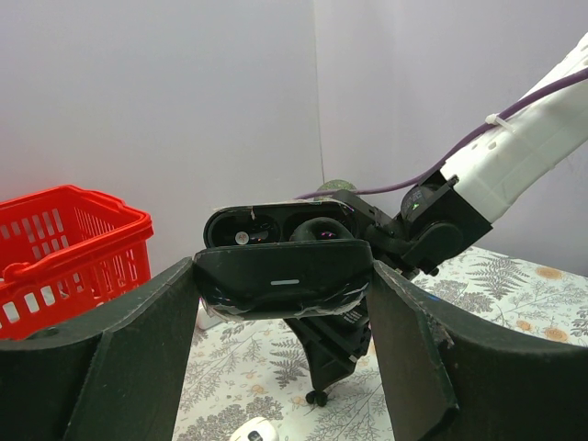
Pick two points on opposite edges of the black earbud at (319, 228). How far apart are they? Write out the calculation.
True size ~ 2.1 cm
Edge pixels: (294, 230), (345, 227)
Apparent size = sqrt((345 - 294)**2 + (230 - 227)**2) = 51 px
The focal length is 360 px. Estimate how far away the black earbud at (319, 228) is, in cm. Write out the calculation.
Distance from the camera = focal length * true size / apparent size = 360 * 2.1 / 51 = 14.8 cm
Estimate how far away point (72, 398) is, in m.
0.062
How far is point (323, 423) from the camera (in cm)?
42.8
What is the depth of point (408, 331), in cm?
9.7
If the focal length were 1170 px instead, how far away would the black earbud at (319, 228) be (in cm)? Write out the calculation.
Distance from the camera = focal length * true size / apparent size = 1170 * 2.1 / 51 = 48.2 cm
